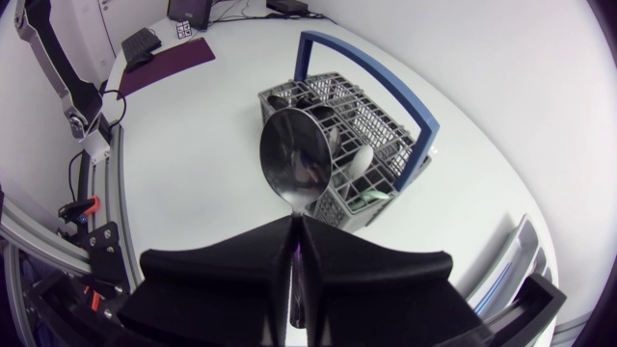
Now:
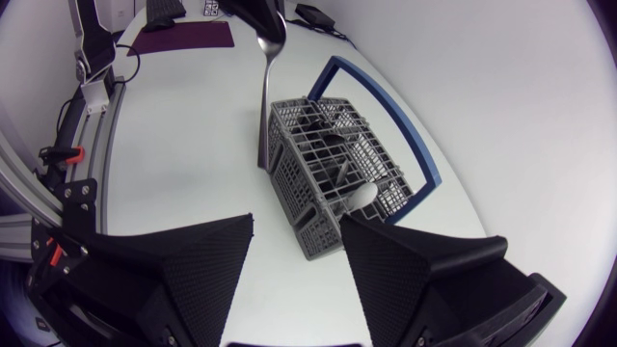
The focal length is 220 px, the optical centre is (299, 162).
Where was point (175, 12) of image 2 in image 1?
[151, 44]
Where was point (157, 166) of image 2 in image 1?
[169, 191]
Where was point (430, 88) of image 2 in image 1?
[419, 39]
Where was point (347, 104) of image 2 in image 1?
[337, 76]
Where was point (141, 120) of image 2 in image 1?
[144, 153]
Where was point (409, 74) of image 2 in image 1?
[395, 32]
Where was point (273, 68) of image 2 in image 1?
[258, 66]
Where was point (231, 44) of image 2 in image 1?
[212, 57]
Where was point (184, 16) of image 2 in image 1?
[160, 46]
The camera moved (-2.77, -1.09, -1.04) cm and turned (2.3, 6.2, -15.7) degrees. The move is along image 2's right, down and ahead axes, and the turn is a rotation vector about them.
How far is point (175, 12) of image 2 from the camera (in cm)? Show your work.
Same point in image 1: (151, 44)
Lens distortion: too large to triangulate
Depth ≈ 62.5 cm
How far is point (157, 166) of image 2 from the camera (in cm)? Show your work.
Same point in image 1: (169, 191)
Lens distortion: too large to triangulate
Depth ≈ 31.5 cm
